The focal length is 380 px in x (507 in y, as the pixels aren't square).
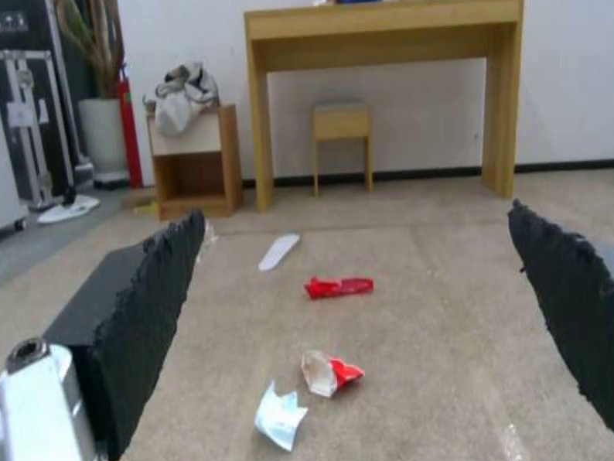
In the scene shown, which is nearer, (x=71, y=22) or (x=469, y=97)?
(x=469, y=97)

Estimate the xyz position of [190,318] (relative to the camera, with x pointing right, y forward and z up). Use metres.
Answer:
(-0.370, 1.231, -0.210)

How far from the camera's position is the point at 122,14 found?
7.921ft

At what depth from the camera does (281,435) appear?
30.09 inches

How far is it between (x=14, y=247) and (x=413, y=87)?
7.464 ft

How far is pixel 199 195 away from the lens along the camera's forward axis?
7.094 feet

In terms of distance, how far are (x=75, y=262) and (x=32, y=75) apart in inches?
49.66

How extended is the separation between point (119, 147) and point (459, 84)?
235.3 centimetres

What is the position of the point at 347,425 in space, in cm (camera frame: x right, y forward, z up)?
(8.7, 80.2, -31.1)

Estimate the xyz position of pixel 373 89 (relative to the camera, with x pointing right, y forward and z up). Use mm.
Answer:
(421, 2331, 665)

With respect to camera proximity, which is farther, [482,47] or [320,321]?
[482,47]

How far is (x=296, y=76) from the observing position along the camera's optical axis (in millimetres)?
2371

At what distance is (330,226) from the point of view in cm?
182.3

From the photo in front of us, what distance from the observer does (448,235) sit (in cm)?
159.1

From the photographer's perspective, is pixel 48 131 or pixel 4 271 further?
pixel 48 131

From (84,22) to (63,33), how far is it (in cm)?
16.0

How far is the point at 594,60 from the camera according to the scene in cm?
214.3

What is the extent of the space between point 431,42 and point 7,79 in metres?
2.50

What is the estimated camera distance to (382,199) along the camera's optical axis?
207.5 centimetres

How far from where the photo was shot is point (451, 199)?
6.565 ft

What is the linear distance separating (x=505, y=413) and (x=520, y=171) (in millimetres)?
1891

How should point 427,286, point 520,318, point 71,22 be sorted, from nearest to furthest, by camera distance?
point 520,318, point 427,286, point 71,22

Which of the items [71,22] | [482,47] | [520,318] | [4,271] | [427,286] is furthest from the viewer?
[71,22]
